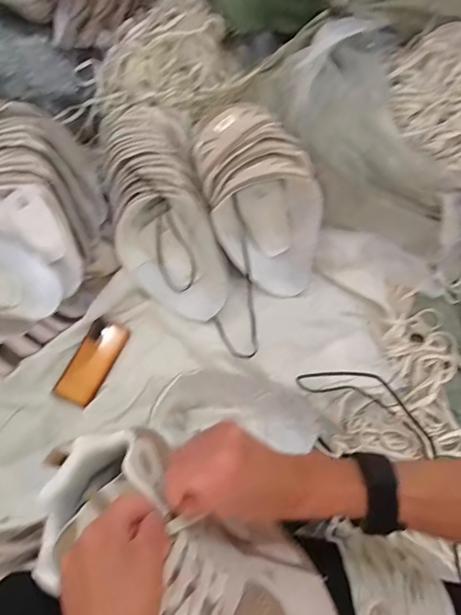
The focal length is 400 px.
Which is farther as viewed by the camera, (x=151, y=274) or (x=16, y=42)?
(x=16, y=42)

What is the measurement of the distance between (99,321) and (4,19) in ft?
2.422

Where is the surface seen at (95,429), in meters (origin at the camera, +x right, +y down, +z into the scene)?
(-0.231, 0.209, 0.685)

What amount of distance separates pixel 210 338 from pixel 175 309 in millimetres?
93

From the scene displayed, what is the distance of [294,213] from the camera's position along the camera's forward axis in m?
0.769

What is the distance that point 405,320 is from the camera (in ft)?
2.441

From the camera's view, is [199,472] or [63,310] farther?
[63,310]

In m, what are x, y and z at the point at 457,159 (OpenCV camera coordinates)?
(0.407, -0.265, 0.714)

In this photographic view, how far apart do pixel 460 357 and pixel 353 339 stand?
0.190 meters

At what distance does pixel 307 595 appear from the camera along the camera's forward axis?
0.298 m

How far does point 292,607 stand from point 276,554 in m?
0.036

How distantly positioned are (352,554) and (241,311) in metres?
0.594

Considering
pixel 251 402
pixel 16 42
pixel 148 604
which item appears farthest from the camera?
pixel 16 42

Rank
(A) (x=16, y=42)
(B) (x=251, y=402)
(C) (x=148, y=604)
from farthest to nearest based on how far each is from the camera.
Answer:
1. (A) (x=16, y=42)
2. (B) (x=251, y=402)
3. (C) (x=148, y=604)

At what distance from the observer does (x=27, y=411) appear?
71.8 cm

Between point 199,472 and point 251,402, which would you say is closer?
point 199,472

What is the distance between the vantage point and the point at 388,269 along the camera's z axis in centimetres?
80.6

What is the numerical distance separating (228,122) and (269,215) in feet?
0.602

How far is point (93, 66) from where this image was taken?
89.9 centimetres

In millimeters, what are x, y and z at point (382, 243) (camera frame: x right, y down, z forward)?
(303, -127, 796)

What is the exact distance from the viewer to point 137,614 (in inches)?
9.10

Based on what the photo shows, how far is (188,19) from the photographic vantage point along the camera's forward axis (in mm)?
897

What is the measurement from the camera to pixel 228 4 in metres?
0.924
